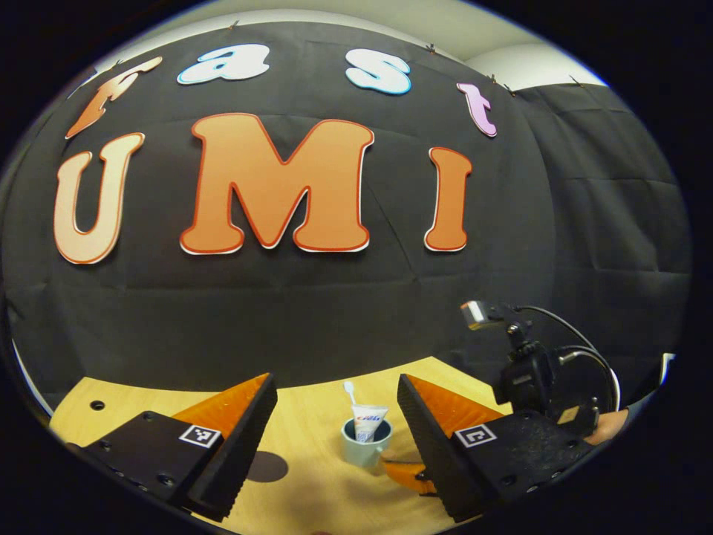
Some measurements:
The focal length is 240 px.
The cup at x=365, y=449 or the surface at x=202, y=207: which one is nearer the camera?
I'd say the cup at x=365, y=449.
What distance is the surface at x=406, y=363 from the camera at?
It's about 695 millimeters away.
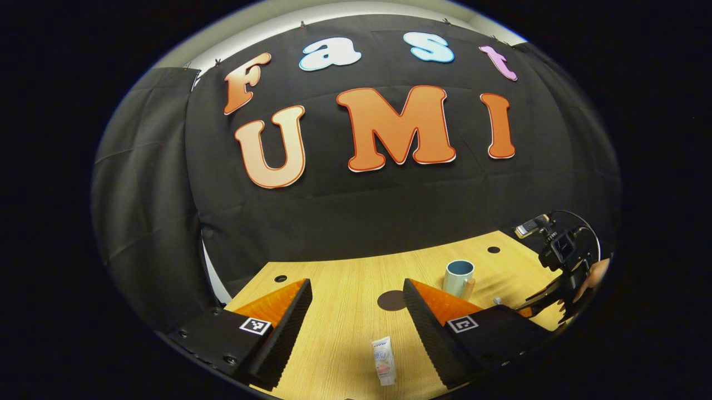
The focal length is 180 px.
The dark round coaster at x=390, y=300 or the pale blue cup at x=458, y=277: which one is nearer the camera?
I'd say the pale blue cup.
What distance is the surface at x=420, y=300 from the camera at?
It's about 100 millimeters away.
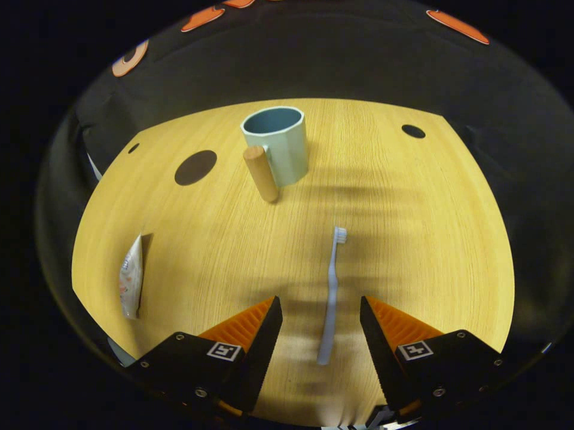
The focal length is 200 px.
The toothbrush at x=332, y=295 or the surface at x=172, y=181: which one is nearer the camera?
I'd say the toothbrush at x=332, y=295.
What distance is the coaster at x=196, y=168 from the camera at?
It's about 332 millimeters away.
